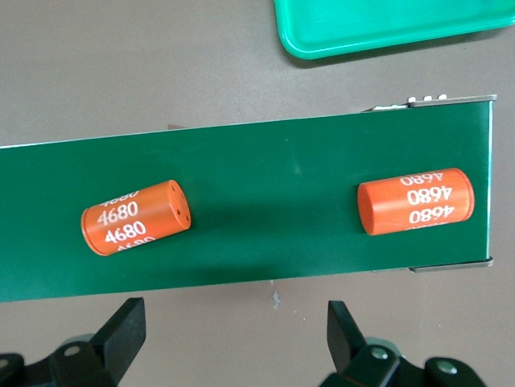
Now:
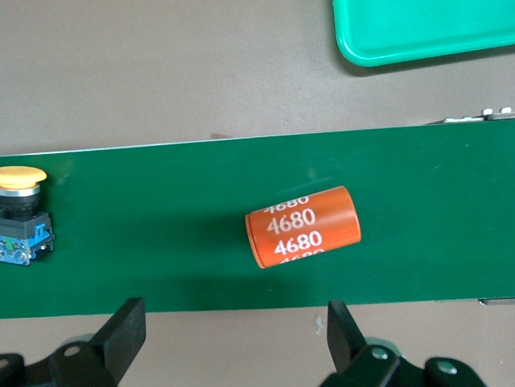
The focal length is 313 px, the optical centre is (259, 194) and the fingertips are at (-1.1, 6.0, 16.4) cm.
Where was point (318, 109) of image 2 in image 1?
[267, 99]
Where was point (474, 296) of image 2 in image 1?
[405, 265]
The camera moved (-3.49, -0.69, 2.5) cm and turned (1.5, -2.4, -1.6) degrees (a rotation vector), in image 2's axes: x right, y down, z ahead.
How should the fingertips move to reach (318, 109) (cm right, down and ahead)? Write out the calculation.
Match in image 1: (267, 99)
Lens distortion: small
With the camera's turn undone = (267, 99) rotated by (-1.5, 2.4, 1.6) degrees = (283, 108)
Parallax in x = 283 − 318 = -35 px
Pixels from centre = 283 − 259 = 24 px
Depth = (focal length × move right − pixels from centre × move ahead) / parallax = (313 × (-3.49) − 24 × 2.5) / (-35) = (-1092.37 − 60) / (-35) = -1152.37 / (-35) = 32.9 cm
Right of the camera = (x − centre x) × depth / focal length = (318 − 259) × 32.9 / 313 = 6.2 cm
Down from the camera = (y − centre y) × depth / focal length = (109 − 194) × 32.9 / 313 = -8.9 cm
Offset = (right, down, depth) − fingertips = (6.2, -8.9, 32.9) − (-1.1, 6.0, 16.4) = (7.3, -14.9, 16.5) cm
Would the fingertips close on that exact spot? no
